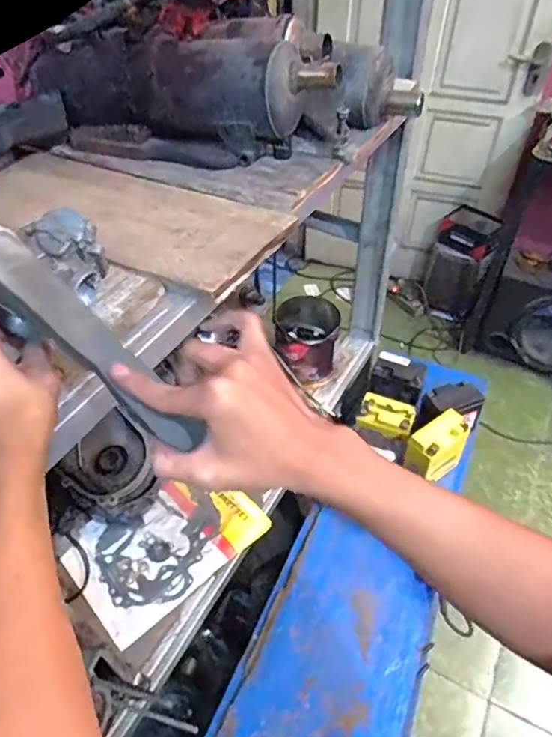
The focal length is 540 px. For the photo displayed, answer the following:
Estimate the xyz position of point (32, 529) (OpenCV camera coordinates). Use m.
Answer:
(-0.149, 0.098, 0.332)

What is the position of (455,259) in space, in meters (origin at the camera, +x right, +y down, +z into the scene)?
(0.657, -0.397, 1.959)

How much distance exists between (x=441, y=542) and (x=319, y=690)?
60.4cm

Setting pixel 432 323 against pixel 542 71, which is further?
pixel 432 323

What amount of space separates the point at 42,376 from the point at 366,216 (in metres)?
0.944

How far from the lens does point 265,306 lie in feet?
4.441

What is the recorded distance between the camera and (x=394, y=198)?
3.703ft

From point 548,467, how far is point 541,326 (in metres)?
0.475

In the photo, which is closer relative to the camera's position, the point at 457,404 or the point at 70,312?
the point at 70,312

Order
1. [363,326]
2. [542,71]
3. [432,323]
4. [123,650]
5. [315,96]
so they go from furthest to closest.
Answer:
[432,323], [542,71], [363,326], [123,650], [315,96]

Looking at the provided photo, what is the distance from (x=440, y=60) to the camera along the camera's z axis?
68.72 inches

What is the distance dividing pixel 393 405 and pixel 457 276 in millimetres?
1050

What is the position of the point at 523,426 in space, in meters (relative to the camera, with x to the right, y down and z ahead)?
(0.799, 0.186, 1.734)

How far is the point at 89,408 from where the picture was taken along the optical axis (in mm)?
443

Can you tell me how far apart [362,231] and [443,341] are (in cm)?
98.3

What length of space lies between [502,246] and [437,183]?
32.7 cm

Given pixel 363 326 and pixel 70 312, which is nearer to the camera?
pixel 70 312

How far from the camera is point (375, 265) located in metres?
1.251

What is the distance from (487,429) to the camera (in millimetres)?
1723

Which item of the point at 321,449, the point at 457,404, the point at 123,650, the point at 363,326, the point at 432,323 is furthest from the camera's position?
the point at 432,323

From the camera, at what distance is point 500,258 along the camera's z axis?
182.6 centimetres

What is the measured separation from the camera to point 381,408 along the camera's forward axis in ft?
3.659

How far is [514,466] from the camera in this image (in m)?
1.650
